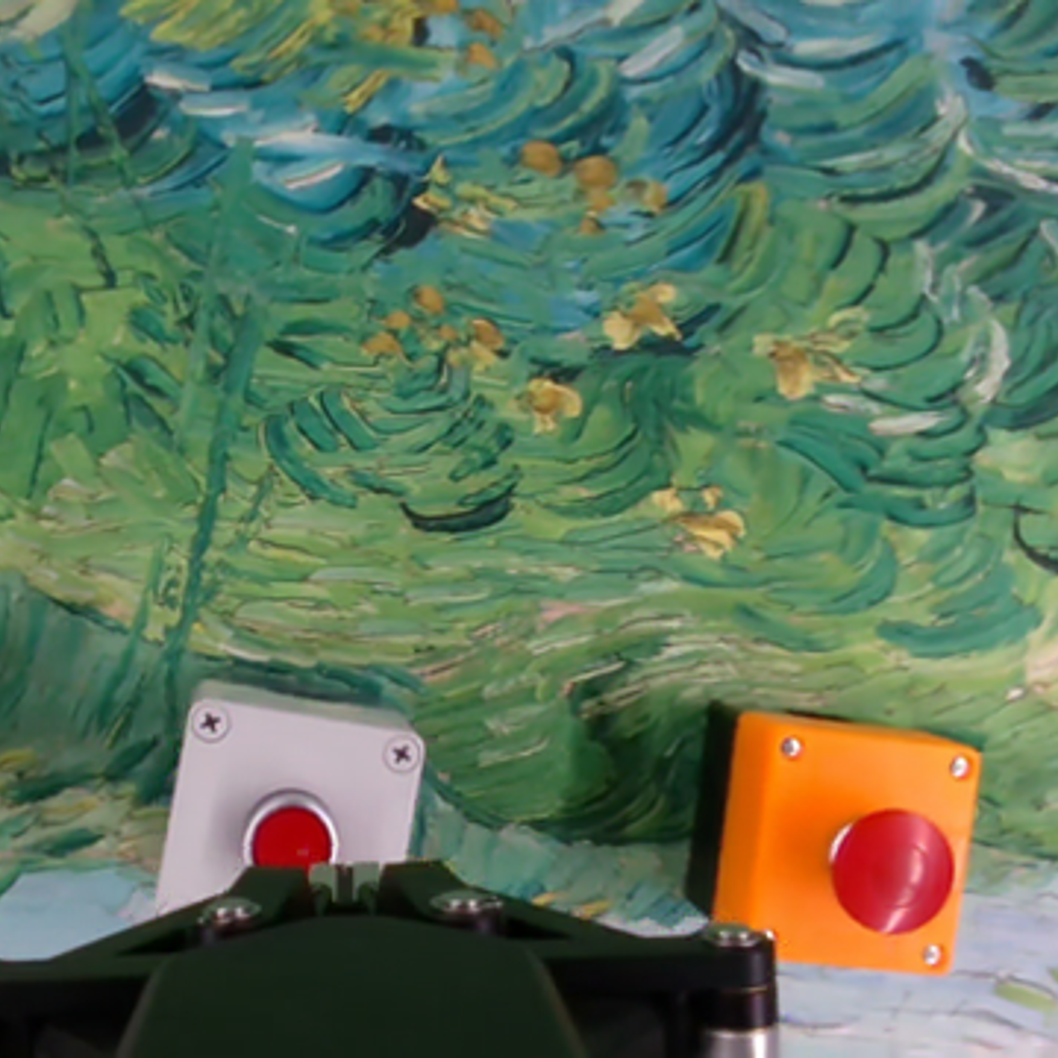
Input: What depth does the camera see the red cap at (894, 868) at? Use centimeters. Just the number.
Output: 42.0
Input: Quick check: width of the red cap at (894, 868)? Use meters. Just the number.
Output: 0.038
